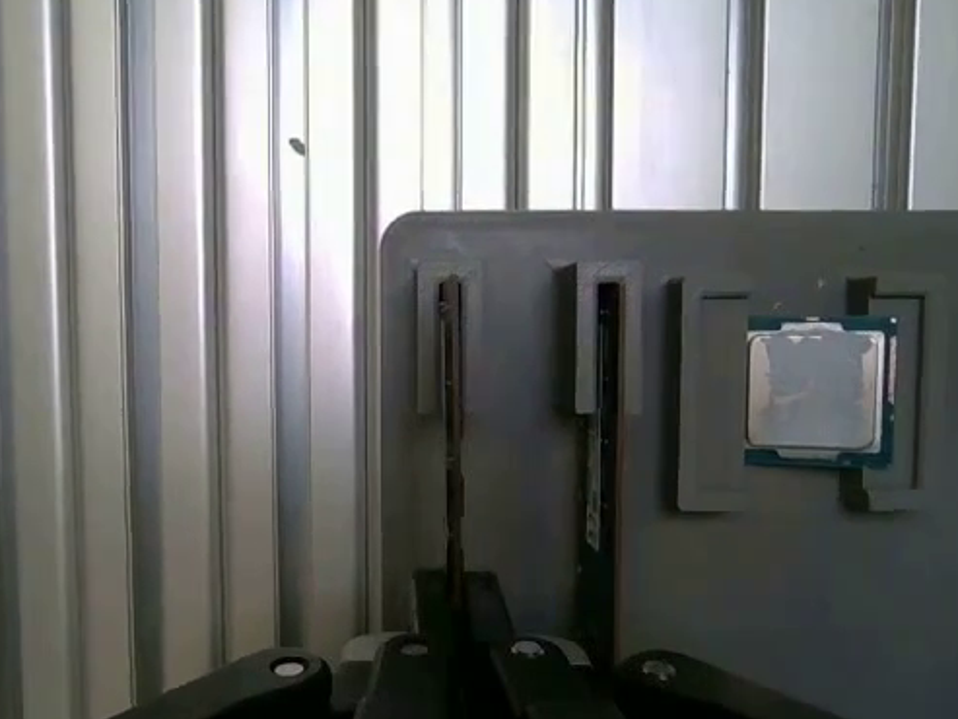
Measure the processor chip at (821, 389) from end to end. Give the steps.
Real span ≈ 3.6 cm
Edge pixels: (821, 319), (821, 465)
Span in pixels = 465 − 319 = 146 px
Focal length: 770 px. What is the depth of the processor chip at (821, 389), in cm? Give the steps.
Distance = focal length × real span / span in pixels = 770 × 3.6 / 146 = 19.0 cm
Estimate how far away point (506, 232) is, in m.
0.192
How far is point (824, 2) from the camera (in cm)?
19.6
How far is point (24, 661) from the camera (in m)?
0.209
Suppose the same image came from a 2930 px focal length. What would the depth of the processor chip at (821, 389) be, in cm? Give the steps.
Distance = focal length × real span / span in pixels = 2930 × 3.6 / 146 = 72.2 cm
